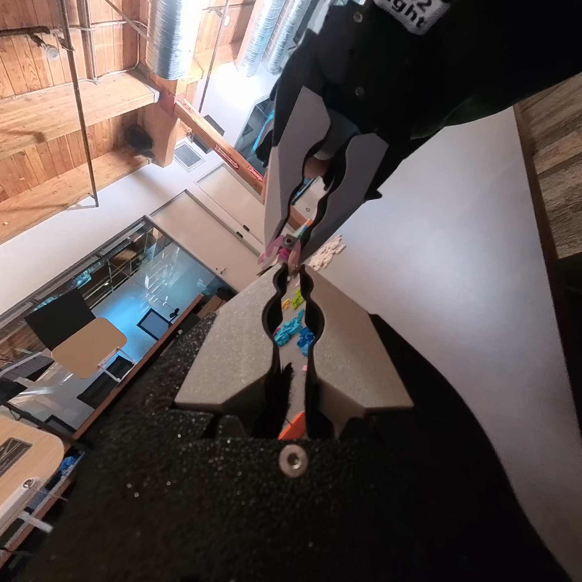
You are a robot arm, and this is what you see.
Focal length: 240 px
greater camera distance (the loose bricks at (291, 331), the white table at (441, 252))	the loose bricks
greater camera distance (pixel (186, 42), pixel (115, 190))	pixel (115, 190)
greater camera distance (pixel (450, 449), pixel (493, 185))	pixel (493, 185)
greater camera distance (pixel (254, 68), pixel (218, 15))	pixel (254, 68)
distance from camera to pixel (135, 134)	3.90 m
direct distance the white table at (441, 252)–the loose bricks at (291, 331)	0.25 m
